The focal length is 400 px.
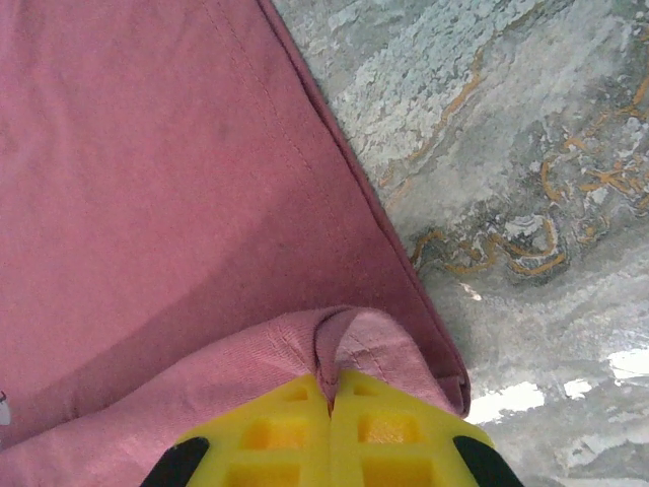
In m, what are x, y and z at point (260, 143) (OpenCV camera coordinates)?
(-0.027, -0.041, 0.162)

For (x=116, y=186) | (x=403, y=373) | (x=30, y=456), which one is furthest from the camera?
(x=30, y=456)

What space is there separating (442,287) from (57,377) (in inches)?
9.98

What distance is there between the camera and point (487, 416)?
15.1cm

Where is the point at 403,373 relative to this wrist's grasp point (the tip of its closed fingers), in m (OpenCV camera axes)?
(0.026, 0.010, 0.045)

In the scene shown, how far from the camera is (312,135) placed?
0.500 feet

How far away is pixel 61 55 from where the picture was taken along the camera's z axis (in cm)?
19.2

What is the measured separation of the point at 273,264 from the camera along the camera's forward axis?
6.78 inches

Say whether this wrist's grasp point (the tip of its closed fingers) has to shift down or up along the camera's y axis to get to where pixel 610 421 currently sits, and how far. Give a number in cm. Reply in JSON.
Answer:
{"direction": "down", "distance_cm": 2.6}

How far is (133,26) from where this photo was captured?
0.567ft

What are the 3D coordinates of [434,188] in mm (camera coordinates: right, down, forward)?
(38, -20, 140)

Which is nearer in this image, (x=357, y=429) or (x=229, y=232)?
(x=357, y=429)

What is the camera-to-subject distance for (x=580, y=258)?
5.03 inches

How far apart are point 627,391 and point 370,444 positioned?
0.387 ft

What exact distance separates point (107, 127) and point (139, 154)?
23mm

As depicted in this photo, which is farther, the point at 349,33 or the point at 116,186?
the point at 116,186

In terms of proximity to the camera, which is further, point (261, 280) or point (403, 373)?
point (261, 280)

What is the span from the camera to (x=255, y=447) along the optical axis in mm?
71

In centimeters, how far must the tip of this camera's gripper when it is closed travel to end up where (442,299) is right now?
7.1

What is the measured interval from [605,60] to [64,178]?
0.24 m

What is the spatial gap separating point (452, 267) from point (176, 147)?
129 mm

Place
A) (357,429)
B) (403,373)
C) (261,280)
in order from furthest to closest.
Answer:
(261,280) → (403,373) → (357,429)

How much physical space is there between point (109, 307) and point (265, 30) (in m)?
0.17

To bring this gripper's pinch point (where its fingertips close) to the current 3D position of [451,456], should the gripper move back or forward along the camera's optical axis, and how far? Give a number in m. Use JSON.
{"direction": "back", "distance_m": 0.035}

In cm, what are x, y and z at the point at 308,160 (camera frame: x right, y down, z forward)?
(-0.7, -3.3, 15.6)

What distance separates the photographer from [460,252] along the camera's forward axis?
14.1 centimetres

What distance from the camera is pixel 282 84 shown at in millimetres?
153
